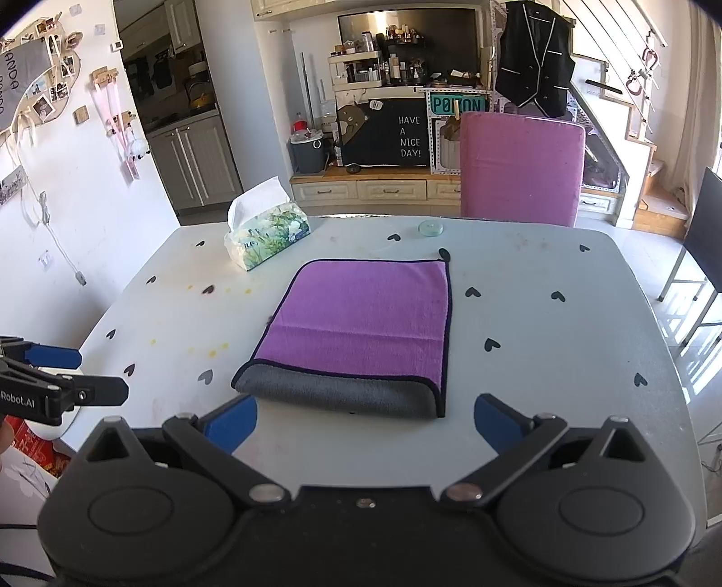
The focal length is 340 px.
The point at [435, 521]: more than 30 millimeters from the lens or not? Yes.
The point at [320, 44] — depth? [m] Depth: 1.863 meters.
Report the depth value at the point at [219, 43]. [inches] Approximately 59.9 inches.
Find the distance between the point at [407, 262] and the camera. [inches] Close to 24.4 inches.
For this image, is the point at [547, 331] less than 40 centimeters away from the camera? No.
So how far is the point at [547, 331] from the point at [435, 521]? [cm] Somewhere around 50.2 centimeters.
